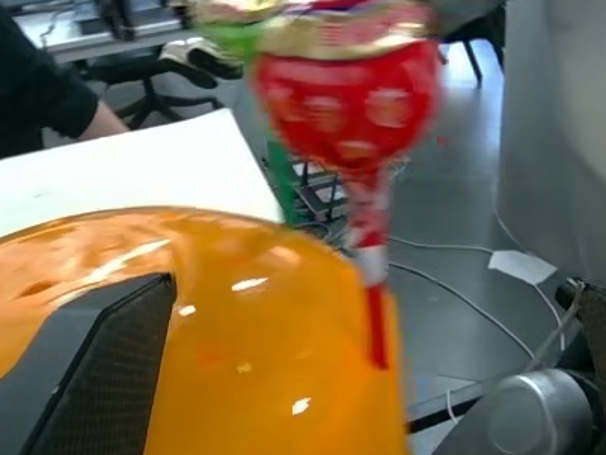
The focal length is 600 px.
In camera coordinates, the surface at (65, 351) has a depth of 2.8 inches.
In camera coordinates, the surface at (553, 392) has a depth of 18.5 inches.
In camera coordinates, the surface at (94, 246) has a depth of 5.7 inches.
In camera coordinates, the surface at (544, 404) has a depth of 18.2 inches.
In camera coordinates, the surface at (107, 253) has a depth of 5.6 inches.
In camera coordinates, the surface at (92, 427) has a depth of 2.8 inches.
